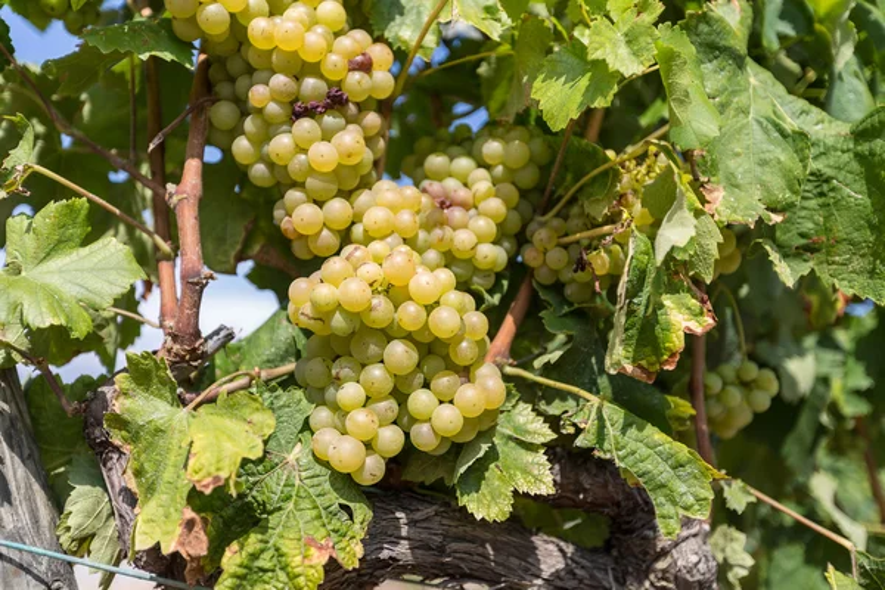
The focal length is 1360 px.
<question>Of the two, the grape stem @ (160, 201) and the grape leaf @ (177, 450), which one is farther back?</question>
<answer>grape stem</answer>
<question>How wide is the brown vine branch @ (191, 224), for grasping purposes, in metres? Round it. Leave out the unit.</question>
<answer>0.01</answer>
<question>Edge to edge, how wide is the grape leaf @ (177, 450), in metres? Round it. Leave out the unit.</question>
<answer>0.08</answer>
<question>How wide is the bunch of green grapes @ (390, 359), so I know how far to open the claw, in metres? Round it. Leave out the unit.</question>
<answer>0.10</answer>
